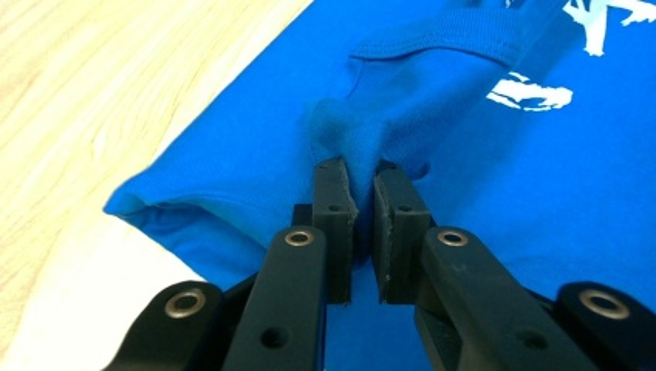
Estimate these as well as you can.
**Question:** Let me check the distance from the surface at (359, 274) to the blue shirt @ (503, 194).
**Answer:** 7 cm

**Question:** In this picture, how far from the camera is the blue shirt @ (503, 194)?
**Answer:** 13 cm

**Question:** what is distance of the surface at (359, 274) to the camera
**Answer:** 12 cm

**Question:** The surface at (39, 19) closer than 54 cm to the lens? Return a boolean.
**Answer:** true

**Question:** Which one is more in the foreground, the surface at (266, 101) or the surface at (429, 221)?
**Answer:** the surface at (429, 221)

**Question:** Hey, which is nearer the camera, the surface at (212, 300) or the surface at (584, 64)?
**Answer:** the surface at (212, 300)

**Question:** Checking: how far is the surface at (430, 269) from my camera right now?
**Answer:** 7 cm

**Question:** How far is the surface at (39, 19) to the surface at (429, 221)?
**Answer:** 28 cm

